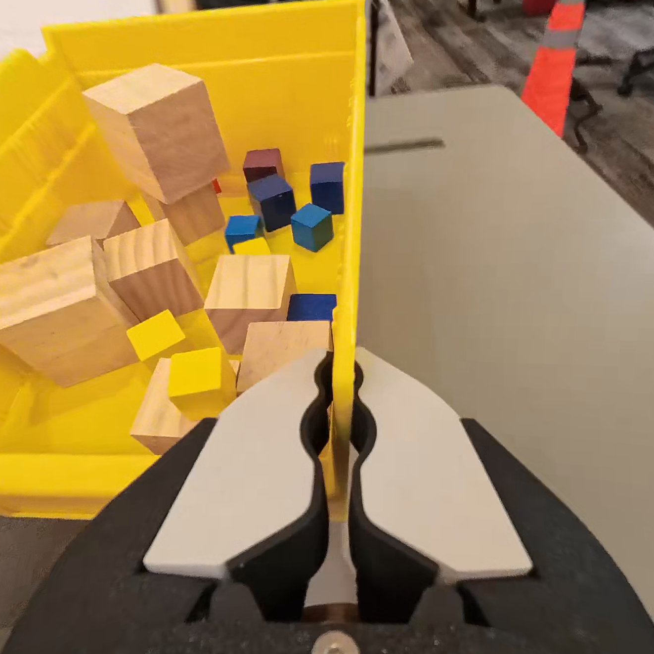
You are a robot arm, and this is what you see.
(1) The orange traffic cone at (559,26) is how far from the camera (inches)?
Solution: 60.1 in.
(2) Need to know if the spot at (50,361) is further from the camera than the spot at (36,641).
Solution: Yes.
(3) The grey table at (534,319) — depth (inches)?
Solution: 11.6 in.
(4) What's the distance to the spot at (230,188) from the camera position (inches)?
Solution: 13.6 in.
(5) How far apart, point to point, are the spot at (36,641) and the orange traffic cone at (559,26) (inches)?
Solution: 79.2 in.
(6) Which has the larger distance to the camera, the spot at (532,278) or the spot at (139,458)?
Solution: The spot at (532,278).
